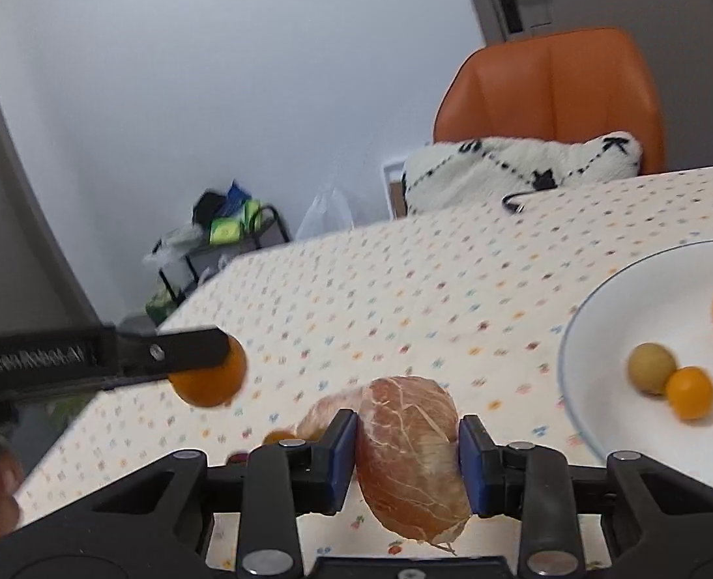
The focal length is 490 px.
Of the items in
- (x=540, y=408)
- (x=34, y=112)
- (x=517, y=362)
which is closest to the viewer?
(x=540, y=408)

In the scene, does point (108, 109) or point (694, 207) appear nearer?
point (694, 207)

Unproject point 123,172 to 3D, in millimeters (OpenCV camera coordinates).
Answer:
(-1219, -607, 2271)

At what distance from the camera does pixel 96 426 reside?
40.8 cm

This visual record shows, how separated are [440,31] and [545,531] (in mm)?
1773

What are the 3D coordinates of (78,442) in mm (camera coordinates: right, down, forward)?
(-270, 141, 394)

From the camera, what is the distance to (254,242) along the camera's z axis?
197.7 centimetres

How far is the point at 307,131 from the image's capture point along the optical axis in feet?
6.200

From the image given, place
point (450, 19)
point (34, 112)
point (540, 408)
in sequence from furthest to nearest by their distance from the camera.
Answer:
1. point (34, 112)
2. point (450, 19)
3. point (540, 408)

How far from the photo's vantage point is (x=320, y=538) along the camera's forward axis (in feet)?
0.733

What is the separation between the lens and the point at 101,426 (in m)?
0.405

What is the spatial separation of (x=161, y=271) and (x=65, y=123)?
1.063 meters

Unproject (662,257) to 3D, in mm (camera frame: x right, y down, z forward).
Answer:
(186, -21, 255)

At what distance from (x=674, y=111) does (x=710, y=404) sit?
5.521ft

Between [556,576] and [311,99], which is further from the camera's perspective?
[311,99]

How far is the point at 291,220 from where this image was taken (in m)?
2.126

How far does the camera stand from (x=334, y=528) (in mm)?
227

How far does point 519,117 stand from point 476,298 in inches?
27.36

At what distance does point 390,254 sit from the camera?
508mm

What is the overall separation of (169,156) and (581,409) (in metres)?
2.296

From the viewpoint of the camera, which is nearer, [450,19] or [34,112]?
[450,19]

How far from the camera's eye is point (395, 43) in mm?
1605

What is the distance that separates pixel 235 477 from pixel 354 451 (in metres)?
0.041
